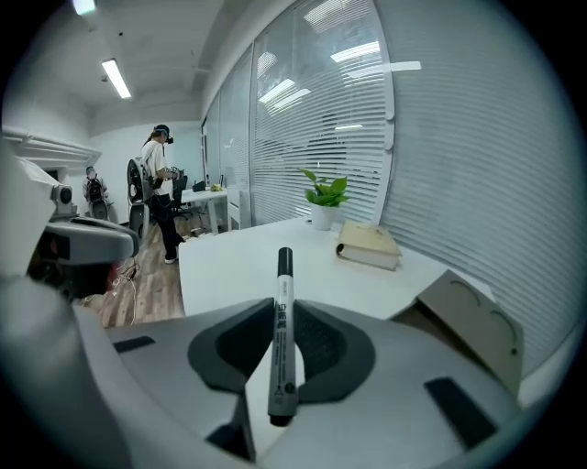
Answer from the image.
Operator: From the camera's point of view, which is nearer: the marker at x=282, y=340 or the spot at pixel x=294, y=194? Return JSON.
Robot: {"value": "marker at x=282, y=340"}
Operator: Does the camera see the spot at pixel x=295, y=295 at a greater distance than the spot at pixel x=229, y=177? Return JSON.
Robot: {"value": false}
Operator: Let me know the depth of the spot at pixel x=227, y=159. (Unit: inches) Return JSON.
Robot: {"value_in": 61.3}
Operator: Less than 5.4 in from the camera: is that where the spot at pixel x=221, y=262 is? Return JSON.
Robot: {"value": false}
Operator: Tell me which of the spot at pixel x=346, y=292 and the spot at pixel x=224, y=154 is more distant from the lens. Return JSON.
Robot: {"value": "spot at pixel x=224, y=154"}
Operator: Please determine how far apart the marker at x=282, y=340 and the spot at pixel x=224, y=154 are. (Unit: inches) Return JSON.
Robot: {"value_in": 81.6}
